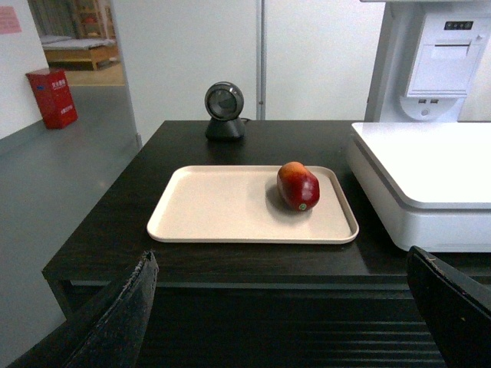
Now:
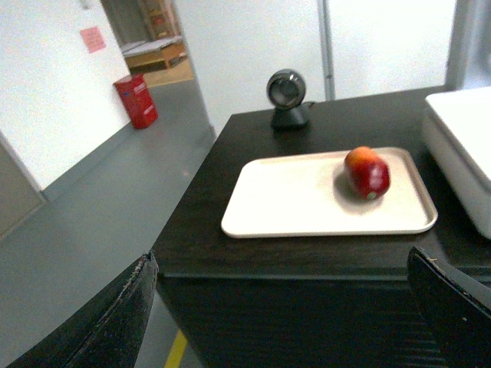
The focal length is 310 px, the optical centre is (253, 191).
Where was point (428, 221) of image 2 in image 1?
[351, 233]
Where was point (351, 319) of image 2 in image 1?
[277, 329]
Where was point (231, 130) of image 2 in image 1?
[163, 136]
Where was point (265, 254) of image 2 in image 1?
[194, 260]
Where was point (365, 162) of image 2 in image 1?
[298, 174]
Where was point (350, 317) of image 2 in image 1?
[276, 328]
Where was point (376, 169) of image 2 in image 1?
[307, 182]
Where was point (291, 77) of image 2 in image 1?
[230, 90]
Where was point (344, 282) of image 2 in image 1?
[273, 290]
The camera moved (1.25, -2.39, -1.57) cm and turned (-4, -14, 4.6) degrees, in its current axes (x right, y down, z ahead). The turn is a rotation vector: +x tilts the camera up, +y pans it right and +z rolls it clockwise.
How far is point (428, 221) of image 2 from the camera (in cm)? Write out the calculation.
Match in image 1: (351, 233)
Lens distortion: small
With the camera's turn undone = (351, 233) rotated by (4, 14, -4.6) degrees = (445, 203)
Shift in y = 203 - 221 = -18 px
Pixels from centre = 203 - 191 = 12 px
Depth = (focal length * move down - pixels from centre * move ahead) / shift = (310 * (-2.39) - 12 * (-1.57)) / (-18) = (-740.9 - (-18.84)) / (-18) = -722.06 / (-18) = 40.1 cm
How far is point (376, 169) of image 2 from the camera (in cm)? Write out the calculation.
Match in image 1: (307, 182)
Lens distortion: small
With the camera's turn undone = (307, 182) rotated by (4, 14, -4.6) degrees = (389, 151)
Shift in y = 151 - 169 = -18 px
Pixels from centre = 151 - 191 = -40 px
Depth = (focal length * move down - pixels from centre * move ahead) / shift = (310 * (-2.39) - (-40) * (-1.57)) / (-18) = (-740.9 - 62.8) / (-18) = -803.7 / (-18) = 44.7 cm
